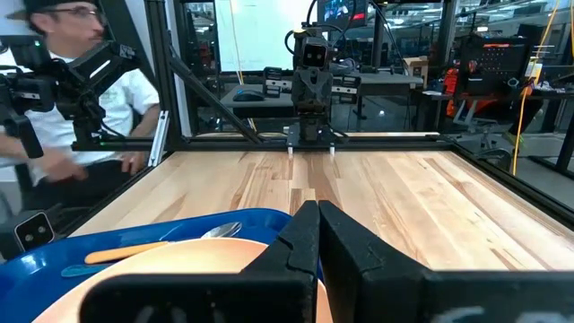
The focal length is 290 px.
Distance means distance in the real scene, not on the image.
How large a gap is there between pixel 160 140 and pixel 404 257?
0.744 meters

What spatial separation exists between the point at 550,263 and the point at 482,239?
72mm

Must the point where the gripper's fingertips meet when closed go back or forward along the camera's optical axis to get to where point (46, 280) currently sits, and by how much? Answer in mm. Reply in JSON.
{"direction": "forward", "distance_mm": 221}

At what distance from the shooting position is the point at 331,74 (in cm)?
53.3

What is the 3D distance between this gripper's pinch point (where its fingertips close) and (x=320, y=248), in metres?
0.023

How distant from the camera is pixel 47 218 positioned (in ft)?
1.258

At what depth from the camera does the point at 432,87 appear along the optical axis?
277.2 centimetres

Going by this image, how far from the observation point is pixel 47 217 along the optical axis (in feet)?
1.266

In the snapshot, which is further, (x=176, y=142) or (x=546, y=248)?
(x=176, y=142)

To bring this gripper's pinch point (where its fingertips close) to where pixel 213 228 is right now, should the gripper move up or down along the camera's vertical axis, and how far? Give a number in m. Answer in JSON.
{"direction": "down", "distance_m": 0.073}

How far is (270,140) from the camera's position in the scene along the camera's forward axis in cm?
80.7

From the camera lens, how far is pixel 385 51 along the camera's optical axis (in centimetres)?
159.6

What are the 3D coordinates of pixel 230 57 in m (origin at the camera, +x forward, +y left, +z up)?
(2.902, 0.616, 1.049)

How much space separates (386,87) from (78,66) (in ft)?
3.578

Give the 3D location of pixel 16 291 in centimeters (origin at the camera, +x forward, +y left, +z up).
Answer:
(31.5, 30.0, -14.0)

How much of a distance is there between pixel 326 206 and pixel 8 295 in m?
0.399

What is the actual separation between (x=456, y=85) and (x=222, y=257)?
8.894ft

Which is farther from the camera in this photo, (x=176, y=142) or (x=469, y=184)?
(x=176, y=142)

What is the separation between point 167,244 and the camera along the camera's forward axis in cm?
32.8

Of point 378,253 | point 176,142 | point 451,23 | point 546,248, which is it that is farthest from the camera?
point 451,23

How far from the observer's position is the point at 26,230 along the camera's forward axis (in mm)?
356

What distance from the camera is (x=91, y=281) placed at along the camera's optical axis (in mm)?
275

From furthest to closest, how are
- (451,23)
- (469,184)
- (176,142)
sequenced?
1. (451,23)
2. (176,142)
3. (469,184)

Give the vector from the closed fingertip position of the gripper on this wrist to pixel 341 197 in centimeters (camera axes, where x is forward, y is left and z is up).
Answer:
(41.5, -7.9, -4.4)

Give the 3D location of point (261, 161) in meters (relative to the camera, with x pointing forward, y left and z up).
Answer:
(0.695, 0.072, 0.002)

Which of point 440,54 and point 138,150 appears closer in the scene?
point 138,150

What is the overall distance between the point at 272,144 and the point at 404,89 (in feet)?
2.616
